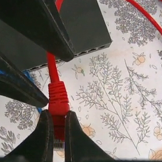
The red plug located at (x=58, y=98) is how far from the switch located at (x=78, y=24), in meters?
It's about 0.207 meters.

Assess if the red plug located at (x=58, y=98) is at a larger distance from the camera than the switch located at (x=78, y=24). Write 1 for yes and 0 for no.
0

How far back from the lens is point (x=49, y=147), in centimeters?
The camera is 8.9 centimeters from point (x=49, y=147).

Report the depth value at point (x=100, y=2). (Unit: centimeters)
Estimated at 36.7 centimeters.

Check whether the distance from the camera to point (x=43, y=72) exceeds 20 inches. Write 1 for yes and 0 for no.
0

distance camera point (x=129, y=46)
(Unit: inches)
About 14.1 inches from the camera.

